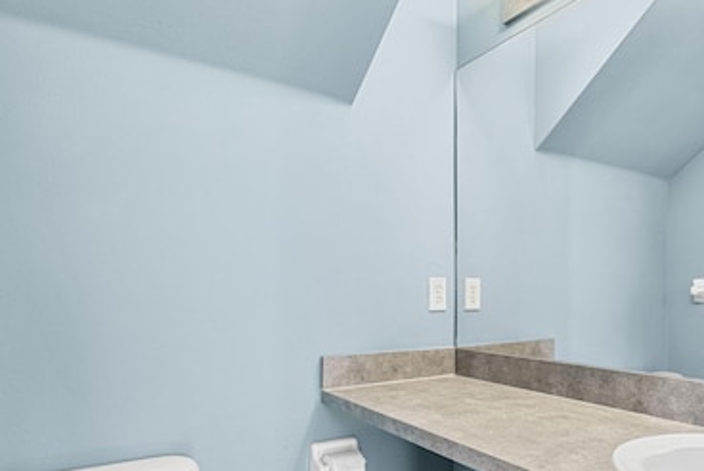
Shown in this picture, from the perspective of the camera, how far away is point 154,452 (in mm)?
1351

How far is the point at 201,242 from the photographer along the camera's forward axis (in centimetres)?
147

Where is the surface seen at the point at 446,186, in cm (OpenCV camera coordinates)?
(36, -17, 187)

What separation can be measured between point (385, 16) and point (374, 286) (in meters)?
0.81

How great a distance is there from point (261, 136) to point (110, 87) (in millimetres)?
385

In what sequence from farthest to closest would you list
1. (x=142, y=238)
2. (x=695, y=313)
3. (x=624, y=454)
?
(x=142, y=238)
(x=695, y=313)
(x=624, y=454)

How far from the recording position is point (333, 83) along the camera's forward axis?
5.46 feet

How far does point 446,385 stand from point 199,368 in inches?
30.5

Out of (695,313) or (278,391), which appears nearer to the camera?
(695,313)

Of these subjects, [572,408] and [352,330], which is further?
[352,330]

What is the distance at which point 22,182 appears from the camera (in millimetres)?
1304

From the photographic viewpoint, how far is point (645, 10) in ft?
4.53

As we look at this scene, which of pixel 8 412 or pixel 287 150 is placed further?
pixel 287 150

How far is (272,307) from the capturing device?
5.06 ft

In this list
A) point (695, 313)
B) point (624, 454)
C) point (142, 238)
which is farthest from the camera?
point (142, 238)

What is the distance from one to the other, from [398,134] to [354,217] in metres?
0.34

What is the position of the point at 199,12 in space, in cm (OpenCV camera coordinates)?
(-37, -55, 144)

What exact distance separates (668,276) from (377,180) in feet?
3.07

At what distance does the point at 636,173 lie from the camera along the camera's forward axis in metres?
1.35

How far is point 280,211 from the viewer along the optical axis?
1.58 metres

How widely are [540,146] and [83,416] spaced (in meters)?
1.54

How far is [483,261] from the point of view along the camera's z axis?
1804 mm

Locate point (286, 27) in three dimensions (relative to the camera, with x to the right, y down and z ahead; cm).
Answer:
(-17, -56, 152)
